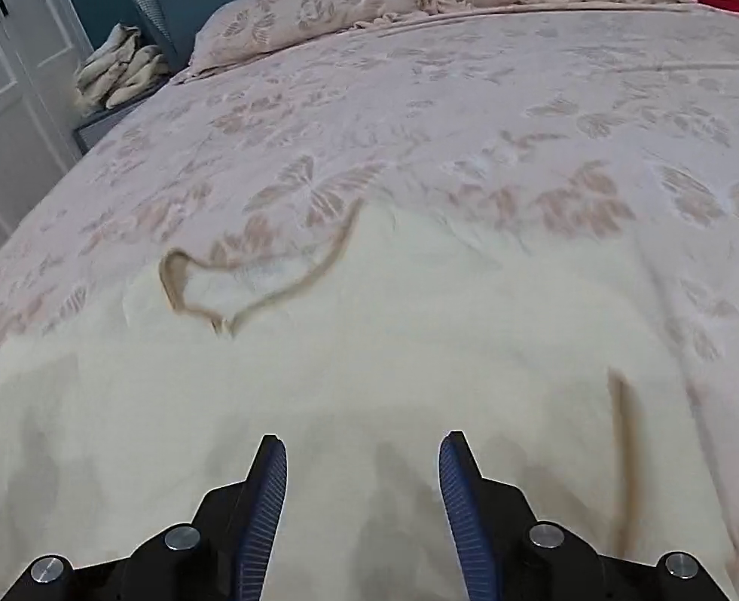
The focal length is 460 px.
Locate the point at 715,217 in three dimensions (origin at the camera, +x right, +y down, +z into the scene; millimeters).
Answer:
(271, -70, 290)

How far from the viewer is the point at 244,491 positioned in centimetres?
9.1

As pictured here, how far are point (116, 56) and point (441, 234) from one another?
171.8 cm

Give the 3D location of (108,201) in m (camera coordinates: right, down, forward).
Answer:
(-0.393, -0.156, 0.621)

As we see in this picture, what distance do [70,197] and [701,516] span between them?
932mm

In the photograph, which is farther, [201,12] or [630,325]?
[201,12]

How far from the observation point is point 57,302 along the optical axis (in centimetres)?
44.6

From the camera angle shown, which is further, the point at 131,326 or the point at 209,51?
the point at 209,51

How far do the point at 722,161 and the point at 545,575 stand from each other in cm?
45.5

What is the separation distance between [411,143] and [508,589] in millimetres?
461

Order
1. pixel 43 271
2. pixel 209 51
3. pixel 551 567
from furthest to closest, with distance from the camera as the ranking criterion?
pixel 209 51 > pixel 43 271 > pixel 551 567

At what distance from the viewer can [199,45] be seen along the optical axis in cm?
108.4

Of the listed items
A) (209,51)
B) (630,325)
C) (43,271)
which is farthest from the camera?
(209,51)

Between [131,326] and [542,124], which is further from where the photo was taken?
[542,124]

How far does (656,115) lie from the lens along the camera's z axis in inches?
16.78

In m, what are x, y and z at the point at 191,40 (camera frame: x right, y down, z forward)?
(-0.610, -0.919, 1.368)

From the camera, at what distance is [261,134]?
2.027 feet

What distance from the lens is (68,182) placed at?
79.7cm

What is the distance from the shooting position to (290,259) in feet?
1.227

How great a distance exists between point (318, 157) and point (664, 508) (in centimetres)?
46.3

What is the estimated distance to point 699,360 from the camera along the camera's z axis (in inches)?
8.40

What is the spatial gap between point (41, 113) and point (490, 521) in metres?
1.951

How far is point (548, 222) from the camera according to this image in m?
0.329
